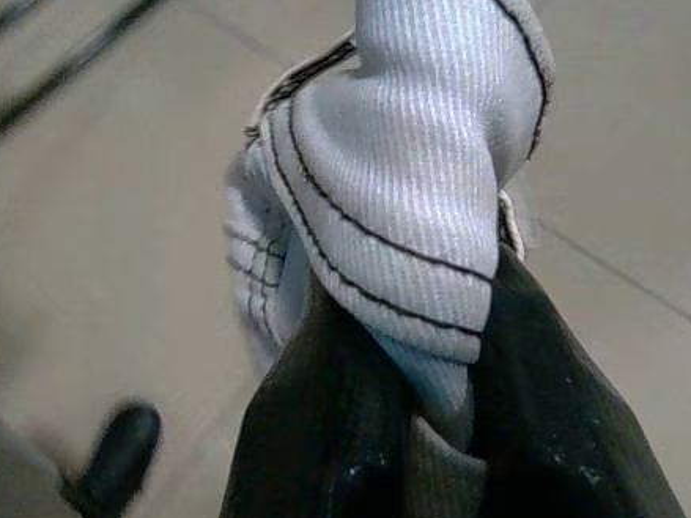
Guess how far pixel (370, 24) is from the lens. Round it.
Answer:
Around 7 centimeters
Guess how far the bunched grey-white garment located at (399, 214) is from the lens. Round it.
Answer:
Around 6 centimeters
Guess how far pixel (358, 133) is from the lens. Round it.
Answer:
Around 7 centimeters
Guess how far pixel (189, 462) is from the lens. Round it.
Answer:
Around 74 centimeters
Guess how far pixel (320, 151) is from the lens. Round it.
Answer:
Around 7 centimeters
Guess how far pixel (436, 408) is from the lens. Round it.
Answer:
Around 6 centimeters
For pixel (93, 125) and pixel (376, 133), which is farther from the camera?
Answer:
Pixel (93, 125)
